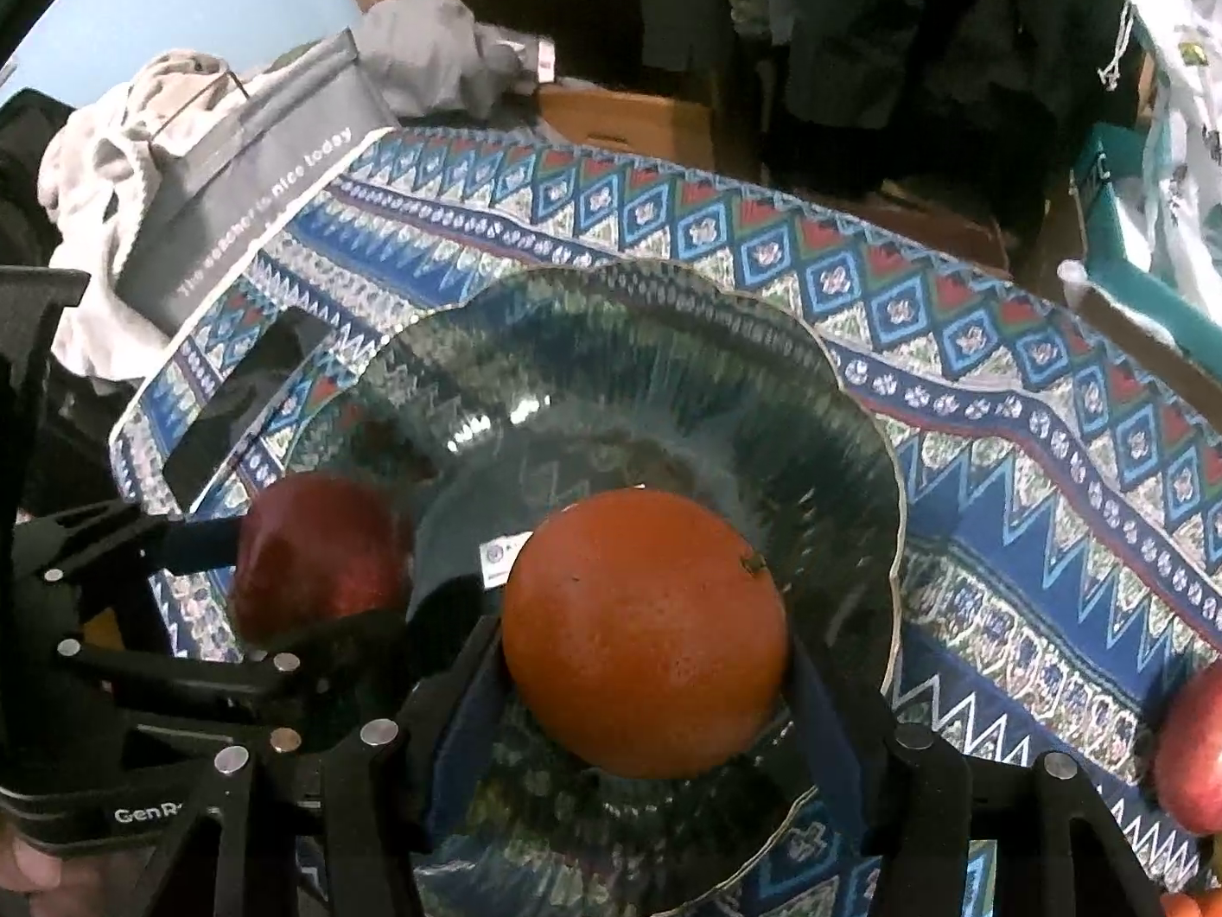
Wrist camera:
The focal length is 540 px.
Query: Seen from the camera, does reaching the red apple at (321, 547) from its right put the hand between the large orange at (642, 617) and the red apple?
Result: yes
Query: In the camera's view, which way would the red apple need to slide to line up with the large orange at (642, 617): right or left?
Result: right
